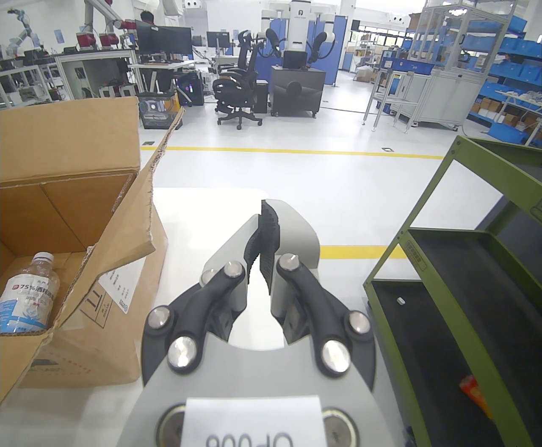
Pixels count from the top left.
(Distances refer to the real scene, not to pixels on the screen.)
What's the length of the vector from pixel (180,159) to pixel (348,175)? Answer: ~167.8 centimeters
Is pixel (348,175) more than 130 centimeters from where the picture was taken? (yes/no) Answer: yes
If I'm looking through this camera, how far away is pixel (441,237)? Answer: ~67.0 centimeters
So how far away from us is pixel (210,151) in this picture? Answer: ~223.6 centimeters
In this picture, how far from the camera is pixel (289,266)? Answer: ~8.6 centimeters
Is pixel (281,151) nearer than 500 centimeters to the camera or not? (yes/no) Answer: yes
